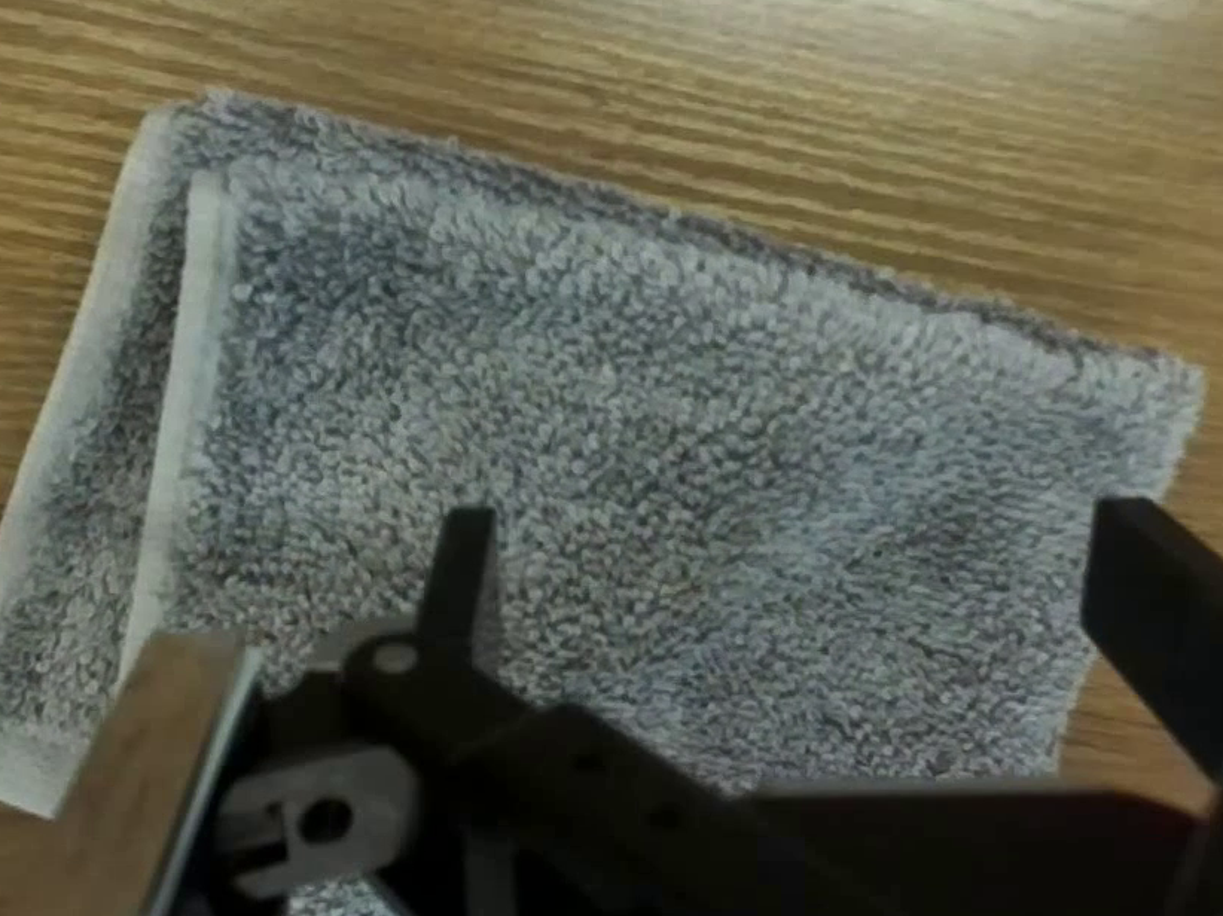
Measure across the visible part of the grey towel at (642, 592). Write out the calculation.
Physical size ≈ 22.0 cm
Edges: (41, 416), (1064, 717)
Size in pixels = √((1064 − 41)² + (717 − 416)²) = 1066 px
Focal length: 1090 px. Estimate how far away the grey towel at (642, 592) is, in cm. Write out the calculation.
Distance from the camera = focal length × physical size / size in pixels = 1090 × 22.0 / 1066 = 22.5 cm
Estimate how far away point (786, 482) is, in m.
0.22
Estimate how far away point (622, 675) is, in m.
0.23
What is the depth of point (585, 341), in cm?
20.8
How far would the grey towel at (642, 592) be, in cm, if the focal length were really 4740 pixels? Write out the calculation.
Distance from the camera = focal length × physical size / size in pixels = 4740 × 22.0 / 1066 = 97.8 cm
